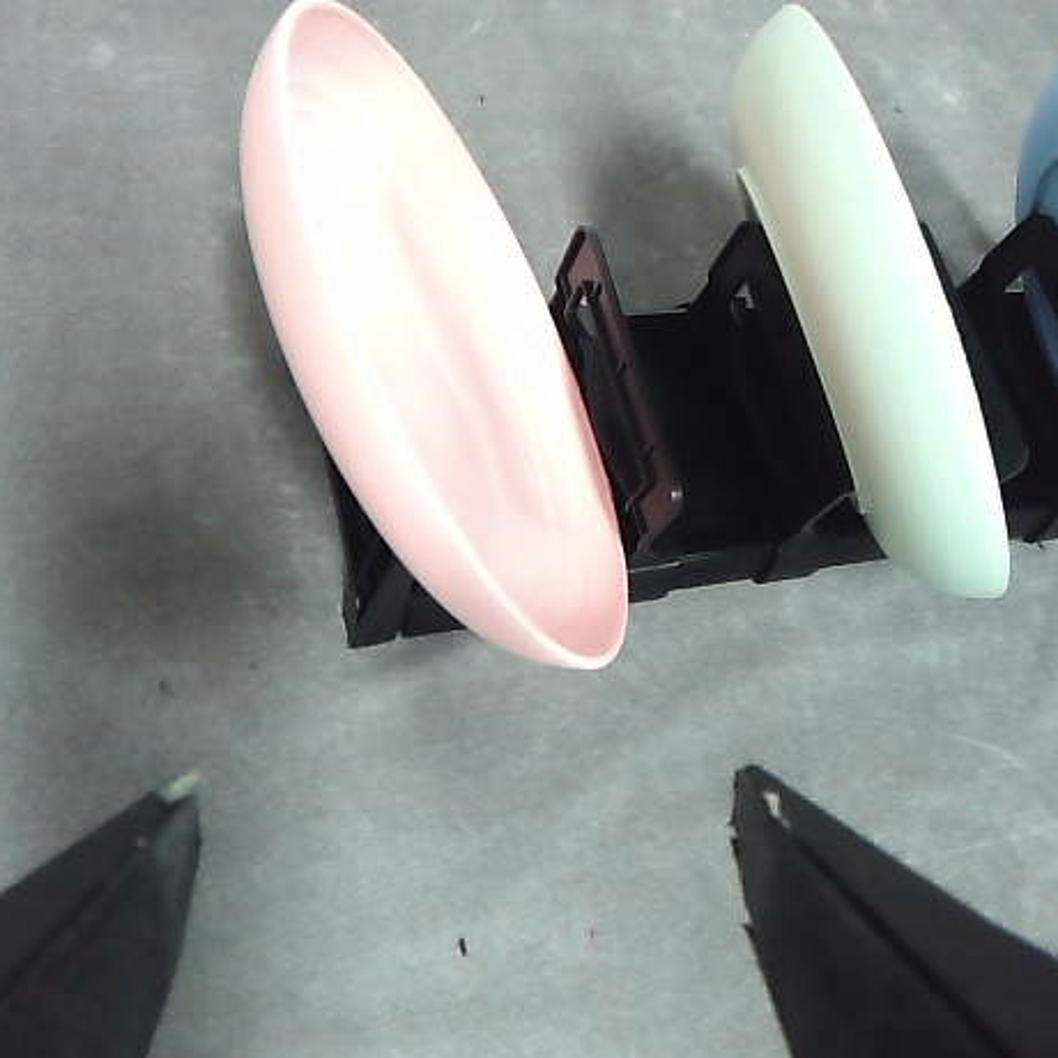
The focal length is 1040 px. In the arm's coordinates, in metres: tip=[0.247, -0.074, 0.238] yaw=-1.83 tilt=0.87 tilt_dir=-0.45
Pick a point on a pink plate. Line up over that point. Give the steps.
Pink plate: pixel (412, 320)
Where the gripper would land: (311, 995)
Offset right in the image ~ 0.011 m
Offset up in the image ~ 0.195 m
Image right, in the arm's axes = (cos(yaw), sin(yaw)) = (cos(-1.83), sin(-1.83)) = (-0.256, -0.967)
Image up, in the arm's axes = (-sin(yaw), cos(yaw)) = (0.967, -0.256)
Move = offset right * image right + offset up * image up = 0.011 * (-0.256, -0.967) + 0.195 * (0.967, -0.256) = (0.186, -0.061) m
New position = tip + move = (0.247, -0.074) + (0.186, -0.061) = (0.433, -0.135) m
Distance to move = sqrt(0.186**2 + (-0.061)**2) = 0.196 m
Lined up before moving (within 0.02 m)? 0.196 >= 0.02, so no
